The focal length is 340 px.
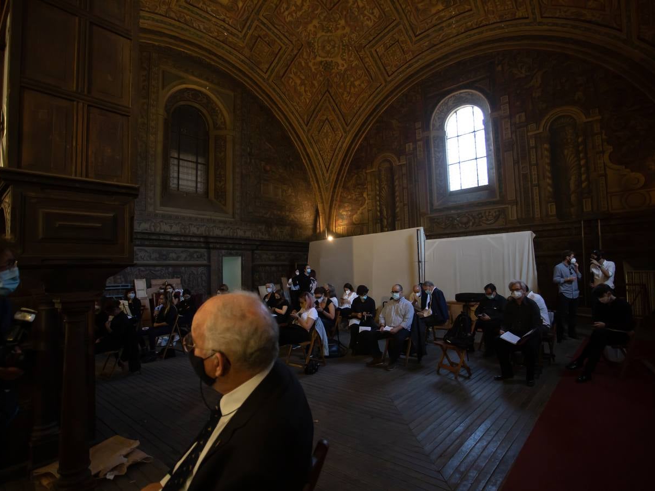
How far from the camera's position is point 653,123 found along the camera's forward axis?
26.1ft

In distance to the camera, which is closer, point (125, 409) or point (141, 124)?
point (125, 409)

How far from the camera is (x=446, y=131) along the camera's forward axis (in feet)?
37.3

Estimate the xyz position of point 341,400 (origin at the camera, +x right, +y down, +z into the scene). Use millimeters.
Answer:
(185, 1964, 4264)

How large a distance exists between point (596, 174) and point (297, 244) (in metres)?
9.61

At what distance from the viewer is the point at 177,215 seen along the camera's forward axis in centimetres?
1024

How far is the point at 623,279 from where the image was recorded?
8116mm

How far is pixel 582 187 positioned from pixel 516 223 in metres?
1.77

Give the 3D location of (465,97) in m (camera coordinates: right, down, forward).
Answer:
(4.53, -4.86, 11.00)

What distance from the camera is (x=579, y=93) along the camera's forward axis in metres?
8.95

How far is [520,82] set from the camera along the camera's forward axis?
9.83 m

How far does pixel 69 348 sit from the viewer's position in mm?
2409

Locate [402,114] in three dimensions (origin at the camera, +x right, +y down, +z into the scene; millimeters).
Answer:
(2722, -4752, 12154)

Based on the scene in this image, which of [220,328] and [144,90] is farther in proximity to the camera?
[144,90]

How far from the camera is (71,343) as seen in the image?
2411 millimetres

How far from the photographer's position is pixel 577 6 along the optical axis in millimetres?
8516

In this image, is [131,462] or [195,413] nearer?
[131,462]

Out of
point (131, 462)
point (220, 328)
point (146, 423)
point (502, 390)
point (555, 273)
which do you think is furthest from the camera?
point (555, 273)

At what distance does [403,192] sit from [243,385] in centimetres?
1144

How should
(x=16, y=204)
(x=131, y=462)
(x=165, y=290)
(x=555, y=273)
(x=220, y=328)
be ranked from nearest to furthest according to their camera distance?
(x=220, y=328) → (x=16, y=204) → (x=131, y=462) → (x=555, y=273) → (x=165, y=290)

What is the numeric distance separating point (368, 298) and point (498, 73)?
329 inches

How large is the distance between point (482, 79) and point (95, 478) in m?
12.5

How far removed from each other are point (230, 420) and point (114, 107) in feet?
8.97
